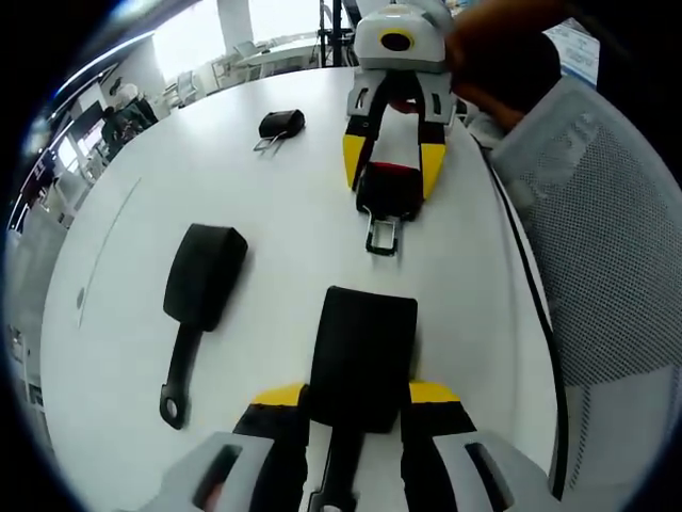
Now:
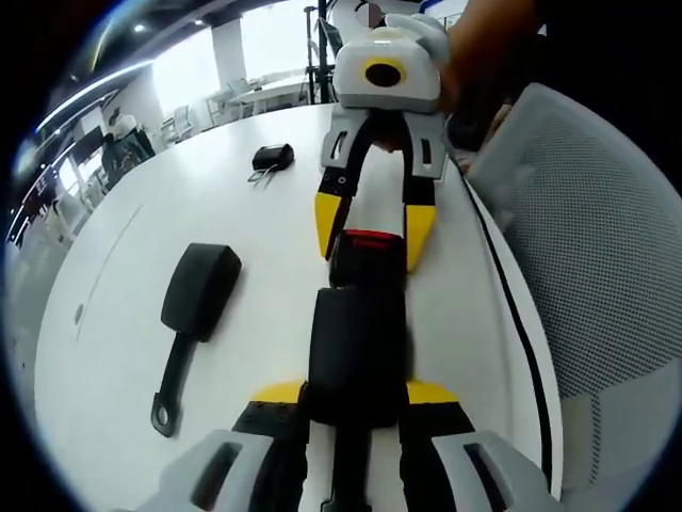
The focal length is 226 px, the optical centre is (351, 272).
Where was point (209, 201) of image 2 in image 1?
[212, 171]
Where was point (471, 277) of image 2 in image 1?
[489, 272]
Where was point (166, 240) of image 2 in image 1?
[167, 216]
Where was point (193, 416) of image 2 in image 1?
[202, 407]
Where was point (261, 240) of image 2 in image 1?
[269, 217]
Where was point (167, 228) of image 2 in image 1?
[168, 203]
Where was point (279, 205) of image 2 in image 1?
[288, 177]
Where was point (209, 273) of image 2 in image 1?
[213, 259]
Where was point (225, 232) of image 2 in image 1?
[229, 207]
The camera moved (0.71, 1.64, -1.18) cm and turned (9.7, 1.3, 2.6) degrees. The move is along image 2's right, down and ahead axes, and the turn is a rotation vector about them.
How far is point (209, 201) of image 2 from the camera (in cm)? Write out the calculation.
Same point in image 1: (212, 171)
Lens distortion: too large to triangulate
Depth by eye ~ 23.7 cm
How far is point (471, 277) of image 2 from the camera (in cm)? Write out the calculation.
Same point in image 1: (489, 272)
Lens distortion: too large to triangulate
Depth by eye ~ 15.9 cm
